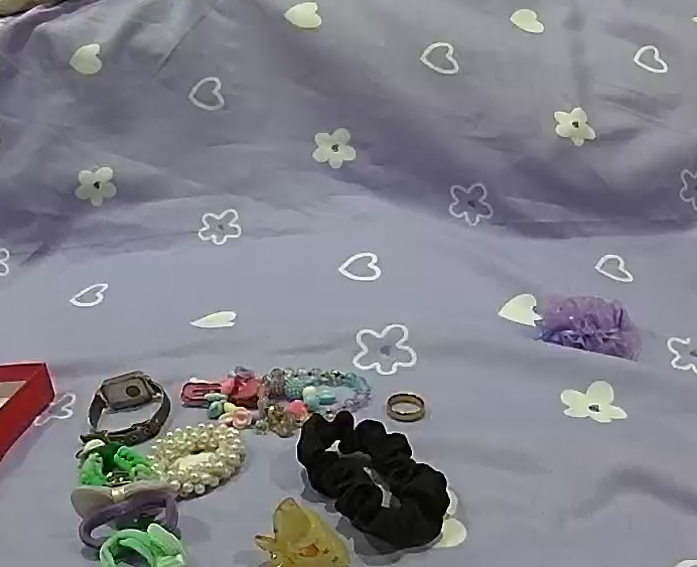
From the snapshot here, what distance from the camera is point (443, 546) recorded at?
0.27 meters

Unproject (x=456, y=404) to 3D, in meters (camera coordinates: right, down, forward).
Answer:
(0.066, 0.069, 0.368)

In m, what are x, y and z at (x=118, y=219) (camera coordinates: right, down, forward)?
(-0.229, -0.073, 0.607)

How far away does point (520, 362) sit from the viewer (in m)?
0.40

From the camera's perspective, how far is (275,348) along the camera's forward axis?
0.43 m

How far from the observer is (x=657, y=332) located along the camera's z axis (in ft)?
1.50

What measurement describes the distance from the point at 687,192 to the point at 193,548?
573mm

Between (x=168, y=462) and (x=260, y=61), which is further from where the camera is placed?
(x=260, y=61)

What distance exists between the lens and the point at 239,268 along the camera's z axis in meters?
0.56

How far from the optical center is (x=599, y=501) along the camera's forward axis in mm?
285

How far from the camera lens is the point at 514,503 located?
289 mm

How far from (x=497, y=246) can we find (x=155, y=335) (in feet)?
1.04

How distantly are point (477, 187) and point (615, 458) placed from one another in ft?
1.11

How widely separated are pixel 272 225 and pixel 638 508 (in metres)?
0.42

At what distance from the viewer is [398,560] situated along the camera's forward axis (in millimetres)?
258

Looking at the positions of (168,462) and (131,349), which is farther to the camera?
(131,349)

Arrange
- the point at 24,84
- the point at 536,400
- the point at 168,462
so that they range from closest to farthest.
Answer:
the point at 168,462 < the point at 536,400 < the point at 24,84

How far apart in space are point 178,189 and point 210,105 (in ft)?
0.33

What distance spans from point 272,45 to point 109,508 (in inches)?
20.46

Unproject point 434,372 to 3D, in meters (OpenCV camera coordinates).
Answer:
(0.056, 0.055, 0.401)

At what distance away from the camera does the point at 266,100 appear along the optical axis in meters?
0.63

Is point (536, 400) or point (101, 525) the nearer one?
point (101, 525)

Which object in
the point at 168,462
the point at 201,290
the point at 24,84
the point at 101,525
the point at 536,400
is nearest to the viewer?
the point at 101,525
